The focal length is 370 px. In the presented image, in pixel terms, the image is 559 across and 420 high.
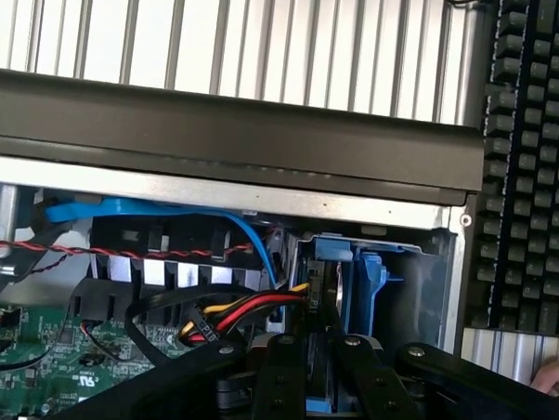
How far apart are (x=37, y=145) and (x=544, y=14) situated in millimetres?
386

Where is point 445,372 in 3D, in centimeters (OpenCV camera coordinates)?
(4.3, 4.2, 9.4)

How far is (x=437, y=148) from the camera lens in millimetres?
155

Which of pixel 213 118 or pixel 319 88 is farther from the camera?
pixel 319 88

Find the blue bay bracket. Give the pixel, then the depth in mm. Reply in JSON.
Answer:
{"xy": [376, 276], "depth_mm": 182}

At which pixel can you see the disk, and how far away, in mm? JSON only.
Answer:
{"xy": [321, 307], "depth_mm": 172}

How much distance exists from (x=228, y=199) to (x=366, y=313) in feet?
0.331

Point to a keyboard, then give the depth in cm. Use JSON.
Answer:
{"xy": [530, 155], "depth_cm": 29.8}

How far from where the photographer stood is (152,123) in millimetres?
149

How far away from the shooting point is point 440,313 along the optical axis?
16.5 cm

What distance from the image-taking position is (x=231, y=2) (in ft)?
1.096

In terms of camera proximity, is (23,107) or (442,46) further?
(442,46)

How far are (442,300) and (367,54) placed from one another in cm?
25.6

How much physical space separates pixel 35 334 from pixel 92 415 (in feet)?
0.927

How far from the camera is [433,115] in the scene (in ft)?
1.121

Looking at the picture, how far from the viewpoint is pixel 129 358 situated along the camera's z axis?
11.77 inches

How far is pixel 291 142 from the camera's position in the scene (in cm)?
15.2

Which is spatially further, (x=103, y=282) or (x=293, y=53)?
(x=293, y=53)

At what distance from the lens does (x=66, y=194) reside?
173 mm

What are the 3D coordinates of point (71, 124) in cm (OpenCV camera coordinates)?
(-8.4, -3.5, 14.8)
